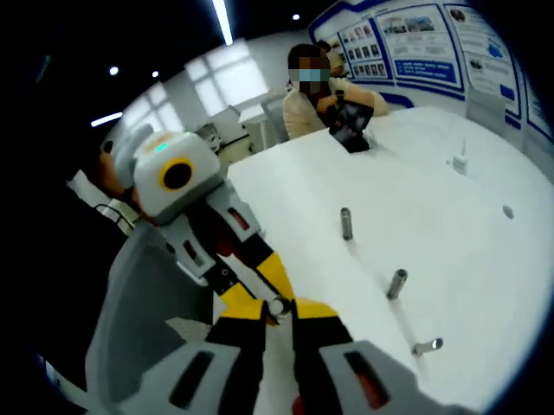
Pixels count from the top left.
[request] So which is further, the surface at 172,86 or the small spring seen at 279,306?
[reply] The surface at 172,86.
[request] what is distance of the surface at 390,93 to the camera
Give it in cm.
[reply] 197.2 centimeters.
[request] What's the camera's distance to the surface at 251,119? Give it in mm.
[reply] 1746 millimeters.
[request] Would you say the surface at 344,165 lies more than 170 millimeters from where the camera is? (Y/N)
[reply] Y.
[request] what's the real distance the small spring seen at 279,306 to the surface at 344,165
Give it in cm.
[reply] 39.1 centimeters.
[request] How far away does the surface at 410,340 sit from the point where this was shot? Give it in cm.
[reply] 12.6 centimeters.
